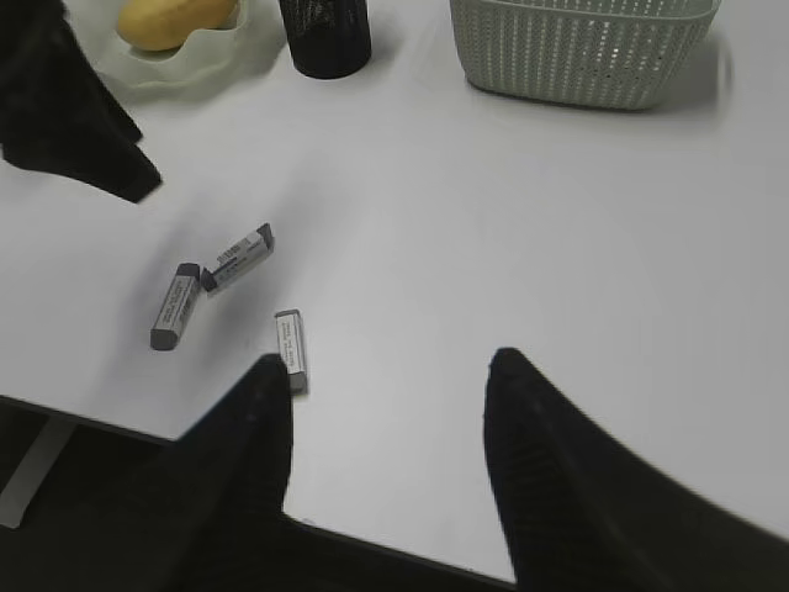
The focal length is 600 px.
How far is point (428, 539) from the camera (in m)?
0.315
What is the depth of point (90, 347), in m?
0.402
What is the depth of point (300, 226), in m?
0.451
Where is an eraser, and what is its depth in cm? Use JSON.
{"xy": [290, 349], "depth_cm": 37.6}
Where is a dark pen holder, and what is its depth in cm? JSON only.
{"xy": [323, 37], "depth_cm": 52.6}
